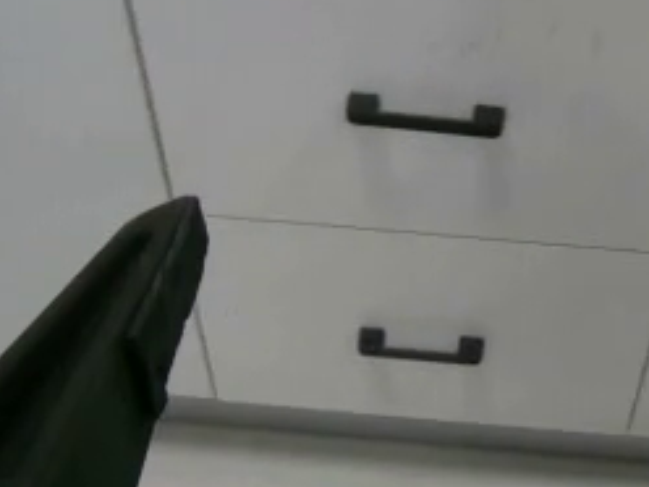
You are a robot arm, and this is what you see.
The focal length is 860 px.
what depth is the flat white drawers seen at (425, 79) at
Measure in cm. It's 55.5 centimetres away.
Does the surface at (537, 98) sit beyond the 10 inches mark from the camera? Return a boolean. true
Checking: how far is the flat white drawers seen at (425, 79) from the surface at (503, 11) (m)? Just about 0.068 metres.
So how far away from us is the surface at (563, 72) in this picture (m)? Somewhere near 0.530 metres.
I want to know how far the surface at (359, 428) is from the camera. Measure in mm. Roughly 847 millimetres.
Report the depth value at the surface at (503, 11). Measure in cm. Roughly 51.6 centimetres.
